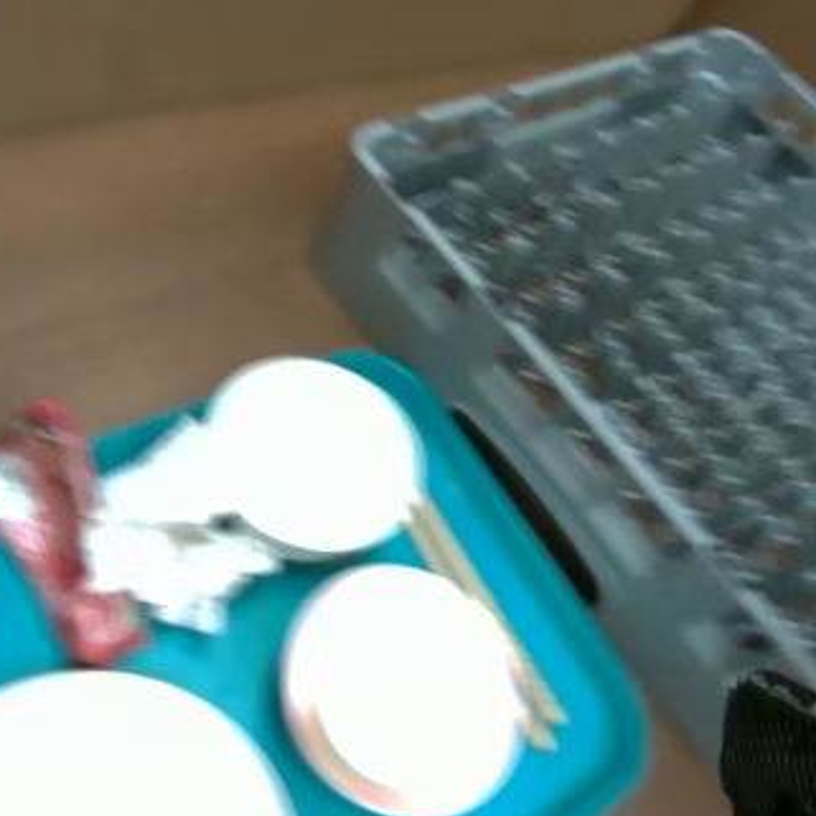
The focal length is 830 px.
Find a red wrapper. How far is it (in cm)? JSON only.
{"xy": [29, 474], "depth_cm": 42.6}
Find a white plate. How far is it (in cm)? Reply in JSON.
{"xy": [102, 771], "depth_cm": 37.6}
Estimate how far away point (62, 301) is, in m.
0.518
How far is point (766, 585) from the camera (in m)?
0.531
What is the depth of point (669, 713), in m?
0.487
